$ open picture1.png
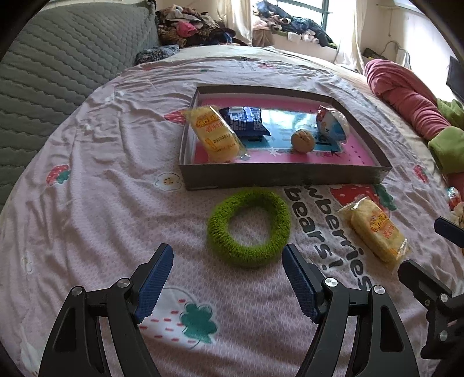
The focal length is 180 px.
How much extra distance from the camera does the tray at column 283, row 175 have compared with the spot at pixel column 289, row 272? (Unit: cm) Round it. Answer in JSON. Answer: {"result_cm": 9}
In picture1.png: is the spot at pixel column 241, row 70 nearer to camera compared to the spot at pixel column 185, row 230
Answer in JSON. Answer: {"result": false}
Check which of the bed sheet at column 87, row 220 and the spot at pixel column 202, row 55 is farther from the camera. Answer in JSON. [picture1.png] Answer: {"result": "spot at pixel column 202, row 55"}
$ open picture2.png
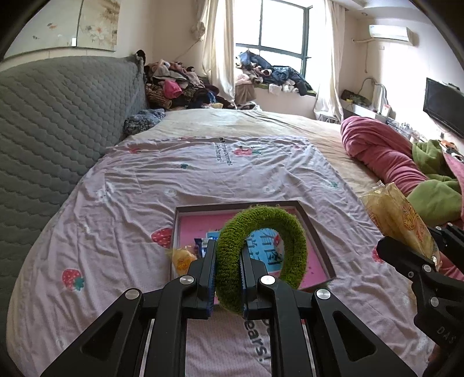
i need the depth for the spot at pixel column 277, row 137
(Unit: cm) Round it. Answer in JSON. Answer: {"result_cm": 87}
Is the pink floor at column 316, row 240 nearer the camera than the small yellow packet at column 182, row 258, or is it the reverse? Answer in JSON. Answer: {"result": "small yellow packet"}
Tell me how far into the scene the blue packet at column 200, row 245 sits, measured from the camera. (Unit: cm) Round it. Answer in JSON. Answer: {"result_cm": 34}
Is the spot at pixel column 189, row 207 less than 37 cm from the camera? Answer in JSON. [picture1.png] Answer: {"result": true}
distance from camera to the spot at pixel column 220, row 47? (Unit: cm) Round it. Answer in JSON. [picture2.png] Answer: {"result_cm": 170}
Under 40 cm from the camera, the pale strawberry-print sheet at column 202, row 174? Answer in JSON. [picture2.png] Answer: {"result": false}
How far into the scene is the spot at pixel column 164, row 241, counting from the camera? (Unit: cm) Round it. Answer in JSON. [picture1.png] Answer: {"result_cm": 15}
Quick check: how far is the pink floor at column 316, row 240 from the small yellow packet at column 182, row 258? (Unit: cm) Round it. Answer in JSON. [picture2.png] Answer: {"result_cm": 28}
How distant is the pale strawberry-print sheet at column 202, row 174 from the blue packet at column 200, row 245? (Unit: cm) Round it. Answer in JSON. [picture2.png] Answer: {"result_cm": 27}
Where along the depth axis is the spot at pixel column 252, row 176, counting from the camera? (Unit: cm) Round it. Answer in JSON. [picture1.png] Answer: {"result_cm": 19}
